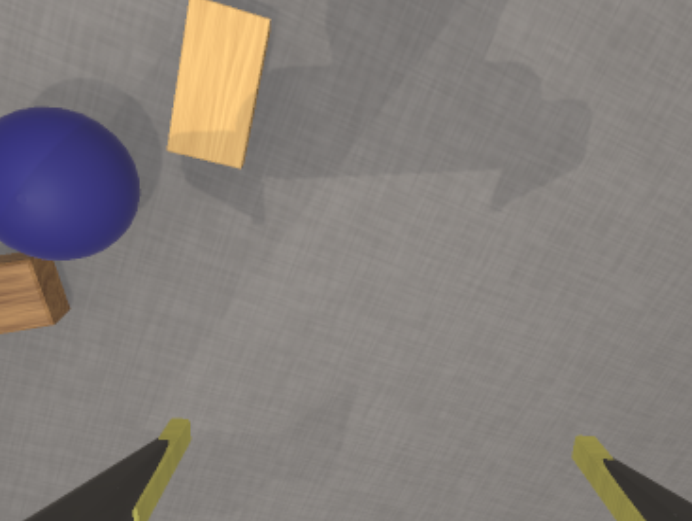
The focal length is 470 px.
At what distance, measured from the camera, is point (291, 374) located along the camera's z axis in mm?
244

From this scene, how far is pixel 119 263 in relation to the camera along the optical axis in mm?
214

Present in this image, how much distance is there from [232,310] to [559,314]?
0.175 m

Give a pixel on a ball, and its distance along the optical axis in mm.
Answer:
[51,184], 149 mm

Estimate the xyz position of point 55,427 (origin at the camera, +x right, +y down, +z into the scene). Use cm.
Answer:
(-15.0, 8.6, 23.4)

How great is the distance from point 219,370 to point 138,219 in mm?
86

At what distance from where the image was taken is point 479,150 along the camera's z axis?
22.4cm

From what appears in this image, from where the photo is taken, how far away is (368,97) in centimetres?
20.9

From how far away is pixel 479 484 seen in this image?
28.6 cm

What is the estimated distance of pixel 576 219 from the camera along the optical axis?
0.794 ft

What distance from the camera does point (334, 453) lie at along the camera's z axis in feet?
0.866

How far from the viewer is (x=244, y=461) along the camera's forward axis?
256 millimetres

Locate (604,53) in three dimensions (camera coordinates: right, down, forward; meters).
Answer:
(0.118, -0.094, 0.219)

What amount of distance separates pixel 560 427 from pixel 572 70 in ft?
0.654
